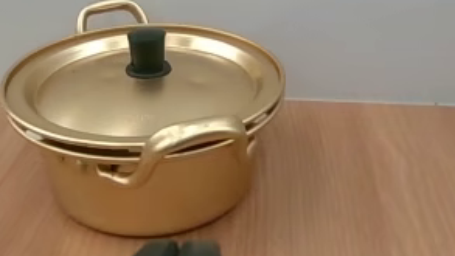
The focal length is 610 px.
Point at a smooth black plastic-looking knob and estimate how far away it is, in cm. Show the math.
Location: (148, 44)
Edges: (148, 27), (148, 78)
Apparent size = 78 - 27 = 51 px
Real size ≈ 3.1 cm
Distance from the camera = focal length * real size / apparent size = 610 * 3.1 / 51 = 37.1 cm
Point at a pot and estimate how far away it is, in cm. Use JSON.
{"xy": [145, 115], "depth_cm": 32.2}
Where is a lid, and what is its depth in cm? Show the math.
Location: (103, 87)
Edges: (3, 103), (282, 68)
Apparent size = sqrt((282 - 3)^2 + (103 - 68)^2) = 281 px
Real size ≈ 16.6 cm
Distance from the camera = focal length * real size / apparent size = 610 * 16.6 / 281 = 36.0 cm
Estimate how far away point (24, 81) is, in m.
0.358
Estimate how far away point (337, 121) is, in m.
0.475
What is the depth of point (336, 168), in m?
0.418
